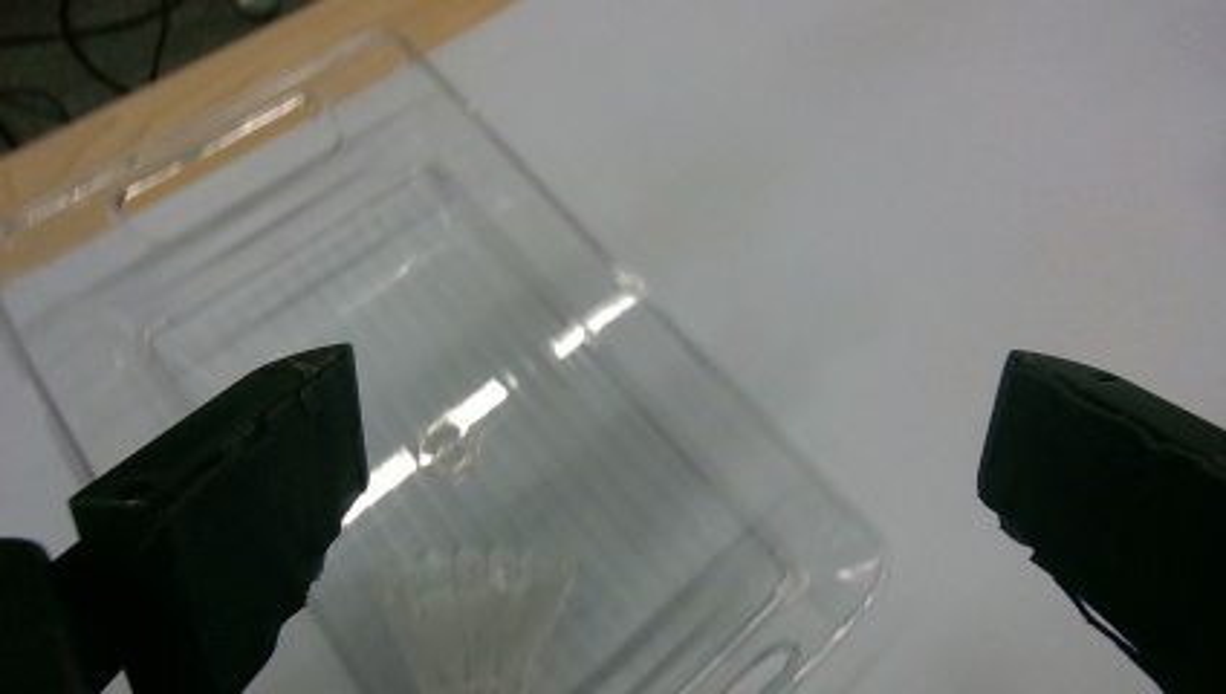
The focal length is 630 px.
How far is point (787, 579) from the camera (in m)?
0.235
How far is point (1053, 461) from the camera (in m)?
0.076
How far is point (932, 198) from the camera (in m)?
0.304
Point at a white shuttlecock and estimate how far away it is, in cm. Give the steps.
Position in the image: (475, 600)
Edges: (391, 621), (553, 621)
Span in pixels = 553 - 391 = 162 px
Physical span ~ 5.7 cm
Distance = focal length * physical span / span in pixels = 630 * 5.7 / 162 = 22.2 cm
